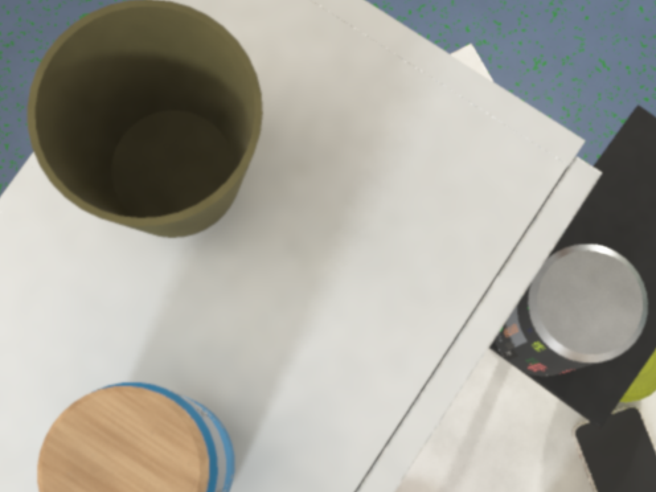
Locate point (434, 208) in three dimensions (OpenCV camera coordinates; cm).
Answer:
(4.8, -1.7, 48.1)

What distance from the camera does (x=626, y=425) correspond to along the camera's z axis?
38.66 inches

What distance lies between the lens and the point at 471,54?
105.5cm

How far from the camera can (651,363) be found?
3.060 ft

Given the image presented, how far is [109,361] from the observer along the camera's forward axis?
46.4 centimetres

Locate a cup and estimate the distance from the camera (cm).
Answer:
(147, 117), 48.2 cm

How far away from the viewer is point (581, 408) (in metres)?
0.689

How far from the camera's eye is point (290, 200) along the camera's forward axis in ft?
1.574

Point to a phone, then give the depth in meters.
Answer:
[632,490], 0.971 meters

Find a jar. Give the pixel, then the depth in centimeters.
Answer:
(134, 470), 34.1 centimeters

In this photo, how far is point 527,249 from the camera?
478mm

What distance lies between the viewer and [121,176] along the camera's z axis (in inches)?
18.74

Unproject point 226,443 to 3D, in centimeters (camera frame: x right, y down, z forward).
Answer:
(-4.1, 8.0, 42.1)
